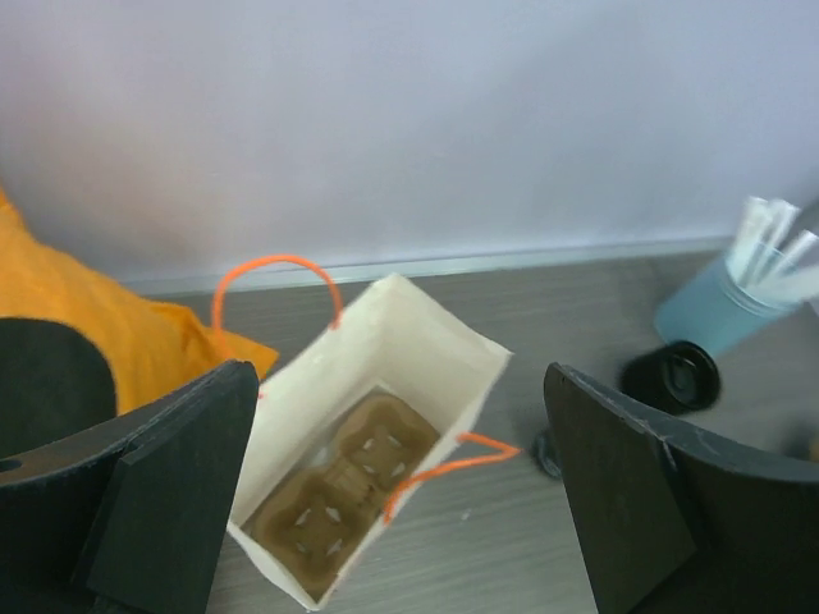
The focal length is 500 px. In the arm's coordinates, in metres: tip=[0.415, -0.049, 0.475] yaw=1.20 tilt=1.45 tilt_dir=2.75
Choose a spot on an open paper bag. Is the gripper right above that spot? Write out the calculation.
Open paper bag: at (435, 346)
Where the gripper would land: (340, 555)
Offset right in the image ≈ 0.062 m
Offset up in the image ≈ 0.136 m
Image right, in the arm's axes = (cos(yaw), sin(yaw)) = (cos(1.20), sin(1.20)) = (0.362, 0.932)
Image up, in the arm's axes = (-sin(yaw), cos(yaw)) = (-0.932, 0.362)
Move = offset right × image right + offset up × image up = 0.062 × (0.362, 0.932) + 0.136 × (-0.932, 0.362) = (-0.104, 0.107) m
Target = tip + move = (0.415, -0.049) + (-0.104, 0.107) = (0.311, 0.058) m
Length of the move = √((-0.104)² + 0.107²) = 0.149 m
Lined up (within 0.02 m)? 0.149 ≥ 0.02, so no
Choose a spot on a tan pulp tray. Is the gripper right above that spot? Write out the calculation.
Tan pulp tray: at (339, 499)
Where the gripper would land: (340, 555)
Offset right in the image ≈ -0.005 m
Offset up in the image ≈ 0.054 m
Image right, in the arm's axes = (cos(yaw), sin(yaw)) = (cos(1.20), sin(1.20)) = (0.362, 0.932)
Image up, in the arm's axes = (-sin(yaw), cos(yaw)) = (-0.932, 0.362)
Move = offset right × image right + offset up × image up = -0.005 × (0.362, 0.932) + 0.054 × (-0.932, 0.362) = (-0.052, 0.015) m
Target = tip + move = (0.415, -0.049) + (-0.052, 0.015) = (0.363, -0.034) m
Length of the move = √((-0.052)² + 0.015²) = 0.054 m
Lined up (within 0.02 m)? 0.054 ≥ 0.02, so no
